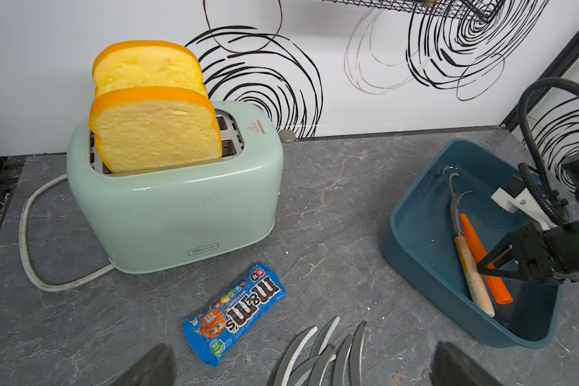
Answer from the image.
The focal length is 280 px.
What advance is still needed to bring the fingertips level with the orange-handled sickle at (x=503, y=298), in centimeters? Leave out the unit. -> 23.9
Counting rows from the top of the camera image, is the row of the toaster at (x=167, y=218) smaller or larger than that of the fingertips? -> smaller
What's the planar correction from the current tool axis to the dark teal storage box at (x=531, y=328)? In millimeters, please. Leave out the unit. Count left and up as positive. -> [-316, -240]
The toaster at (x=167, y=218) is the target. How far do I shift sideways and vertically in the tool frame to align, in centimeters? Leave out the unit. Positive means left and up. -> [+14.4, -6.9]
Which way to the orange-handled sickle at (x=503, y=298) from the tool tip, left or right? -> right
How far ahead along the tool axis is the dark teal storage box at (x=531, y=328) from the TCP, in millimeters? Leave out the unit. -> 203
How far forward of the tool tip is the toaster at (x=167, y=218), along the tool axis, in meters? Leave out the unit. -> 0.194
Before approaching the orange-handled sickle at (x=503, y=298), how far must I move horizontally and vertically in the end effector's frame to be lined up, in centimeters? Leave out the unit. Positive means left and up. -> [-29.6, -22.6]
